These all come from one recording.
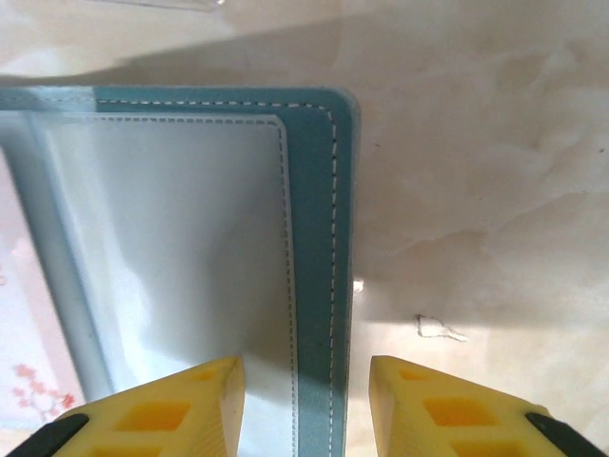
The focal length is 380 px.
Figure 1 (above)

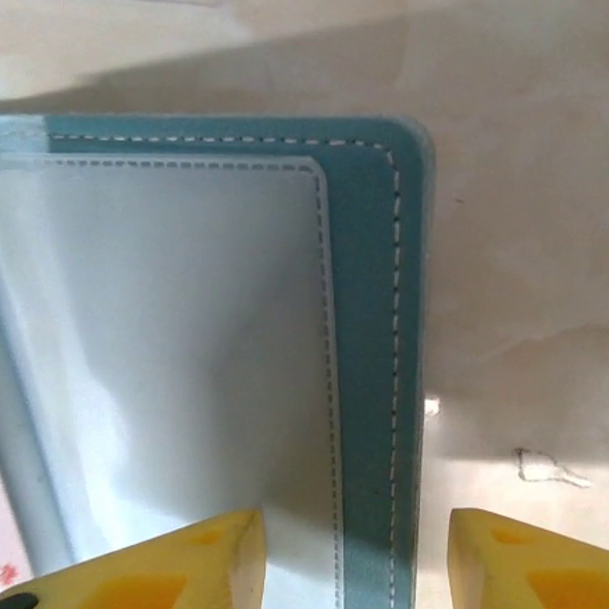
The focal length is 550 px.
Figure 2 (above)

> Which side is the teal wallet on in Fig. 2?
Left
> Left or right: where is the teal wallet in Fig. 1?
Left
